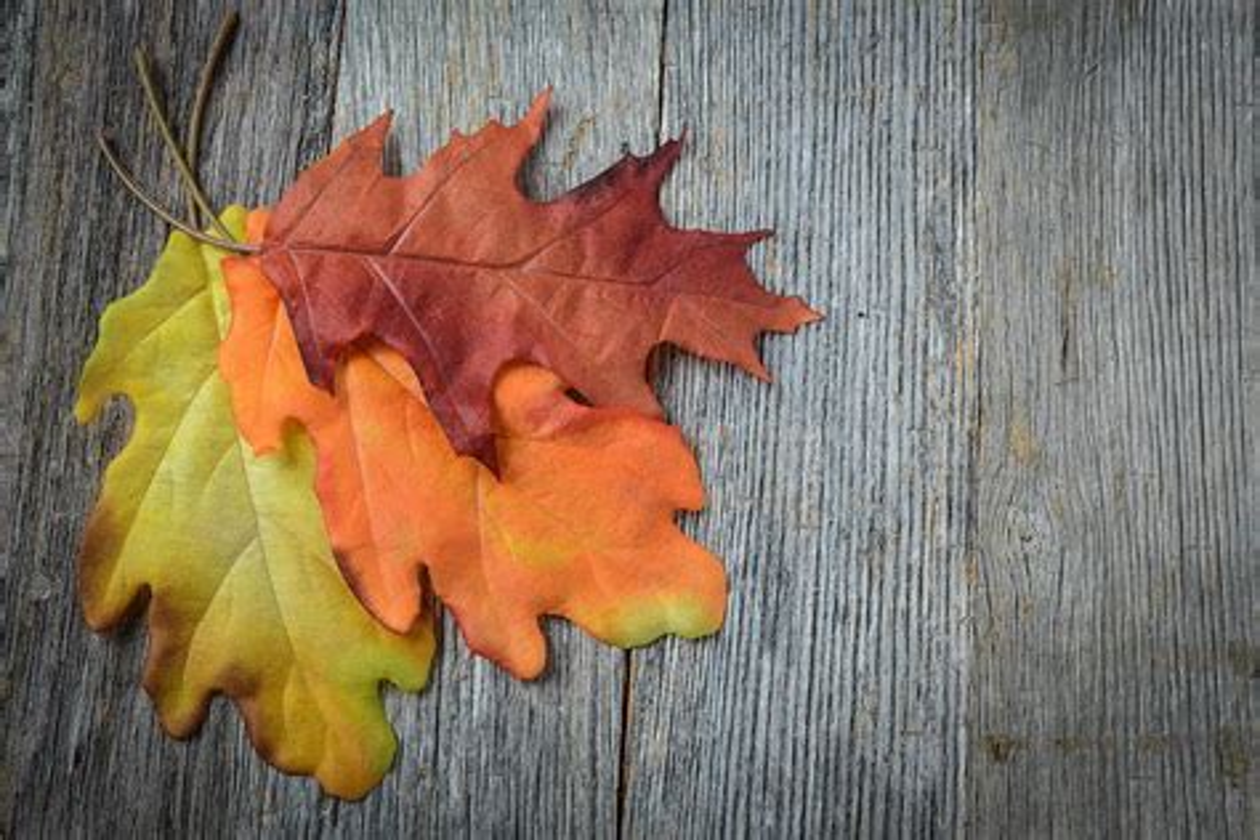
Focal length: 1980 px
what is distance of the pile of leaves to the camera
Report lengths in centimeters. Answer: 44.1 cm.
How far is the orange oak leaf @ 509,275 from where the picture was taken in centimeters? Answer: 43.8 cm.
From the pile of leaves @ 402,431, how far is the leaf stem @ 206,97 in centimeters? Answer: 10.4 cm.
